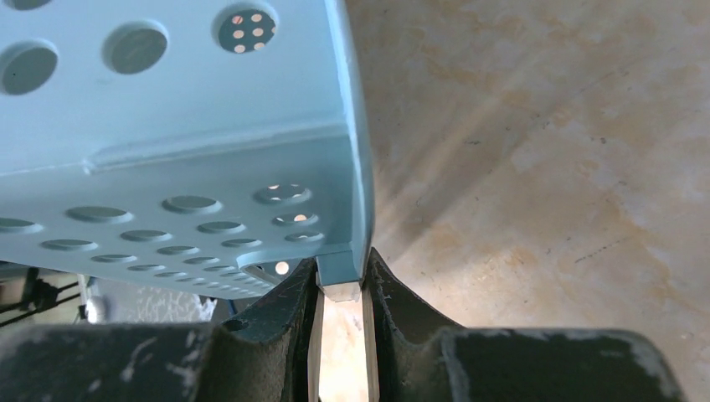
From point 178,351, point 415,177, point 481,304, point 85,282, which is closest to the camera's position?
point 178,351

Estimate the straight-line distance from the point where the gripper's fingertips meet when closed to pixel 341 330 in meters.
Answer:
0.16

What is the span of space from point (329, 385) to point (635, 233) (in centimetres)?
24.0

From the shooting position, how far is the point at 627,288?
167 mm

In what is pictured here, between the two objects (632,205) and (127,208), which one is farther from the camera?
(632,205)

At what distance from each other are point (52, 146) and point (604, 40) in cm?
21.9

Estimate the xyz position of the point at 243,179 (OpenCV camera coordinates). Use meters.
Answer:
(-0.025, -0.005, 0.080)

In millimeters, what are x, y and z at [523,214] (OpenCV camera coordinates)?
(92, 6, 198)

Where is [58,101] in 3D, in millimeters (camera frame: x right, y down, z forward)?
(-62, -21, 75)

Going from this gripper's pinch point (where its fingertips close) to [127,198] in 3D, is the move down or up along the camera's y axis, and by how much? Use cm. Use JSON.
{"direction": "up", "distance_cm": 2.2}

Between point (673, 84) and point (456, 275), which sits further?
point (456, 275)

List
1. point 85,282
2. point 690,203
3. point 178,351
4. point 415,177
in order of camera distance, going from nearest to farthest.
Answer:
point 178,351, point 690,203, point 415,177, point 85,282

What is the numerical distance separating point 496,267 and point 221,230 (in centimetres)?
15.8

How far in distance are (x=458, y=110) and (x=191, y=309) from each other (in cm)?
38.9

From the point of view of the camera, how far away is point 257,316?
78 millimetres

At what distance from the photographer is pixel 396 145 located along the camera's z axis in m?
0.25

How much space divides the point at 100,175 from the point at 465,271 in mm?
195

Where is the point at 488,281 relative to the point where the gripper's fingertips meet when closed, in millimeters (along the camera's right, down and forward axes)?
(81, 25, 61)

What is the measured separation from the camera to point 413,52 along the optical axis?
9.59 inches

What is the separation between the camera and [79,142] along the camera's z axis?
7.1cm

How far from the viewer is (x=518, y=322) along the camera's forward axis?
199 millimetres

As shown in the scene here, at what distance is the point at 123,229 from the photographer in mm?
99

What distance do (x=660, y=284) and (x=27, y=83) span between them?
23.2 centimetres

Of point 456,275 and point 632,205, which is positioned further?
point 456,275

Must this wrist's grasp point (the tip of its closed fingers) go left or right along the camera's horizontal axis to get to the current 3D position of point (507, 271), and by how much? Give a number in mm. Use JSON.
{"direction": "right", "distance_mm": 90}

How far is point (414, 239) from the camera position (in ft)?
0.80

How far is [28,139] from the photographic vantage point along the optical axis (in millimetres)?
72
